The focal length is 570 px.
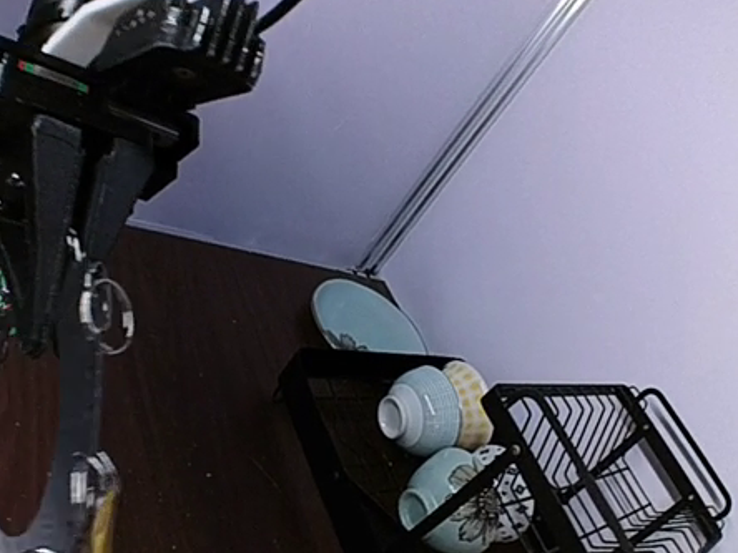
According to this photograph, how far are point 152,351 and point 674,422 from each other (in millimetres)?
573

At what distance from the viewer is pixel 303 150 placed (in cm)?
81.6

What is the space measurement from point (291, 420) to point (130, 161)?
0.47 metres

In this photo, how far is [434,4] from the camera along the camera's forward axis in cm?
72.2

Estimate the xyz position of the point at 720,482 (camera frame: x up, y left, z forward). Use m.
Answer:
(-0.204, -0.361, 0.473)

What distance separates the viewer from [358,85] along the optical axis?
0.77 m

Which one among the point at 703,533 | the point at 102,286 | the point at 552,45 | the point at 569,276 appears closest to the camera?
the point at 102,286

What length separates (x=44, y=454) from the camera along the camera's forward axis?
16.19 inches

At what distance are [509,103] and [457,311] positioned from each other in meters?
0.34

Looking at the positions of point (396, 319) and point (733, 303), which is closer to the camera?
point (733, 303)

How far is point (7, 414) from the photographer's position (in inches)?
16.36

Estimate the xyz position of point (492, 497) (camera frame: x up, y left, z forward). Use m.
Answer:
(-0.214, -0.121, 0.512)

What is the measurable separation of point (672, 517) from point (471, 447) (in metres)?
0.26

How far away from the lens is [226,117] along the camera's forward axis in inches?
28.64

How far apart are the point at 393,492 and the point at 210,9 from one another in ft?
1.87

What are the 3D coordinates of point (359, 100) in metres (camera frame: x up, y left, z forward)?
(0.256, 0.013, 0.794)

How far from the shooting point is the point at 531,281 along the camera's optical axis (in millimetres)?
770

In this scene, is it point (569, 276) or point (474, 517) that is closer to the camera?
point (474, 517)

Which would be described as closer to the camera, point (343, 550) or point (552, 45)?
point (343, 550)

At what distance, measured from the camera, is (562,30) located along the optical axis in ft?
2.61

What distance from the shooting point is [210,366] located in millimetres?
607

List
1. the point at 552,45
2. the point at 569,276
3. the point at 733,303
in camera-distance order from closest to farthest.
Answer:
the point at 733,303, the point at 569,276, the point at 552,45

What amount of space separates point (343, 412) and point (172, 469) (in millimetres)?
236
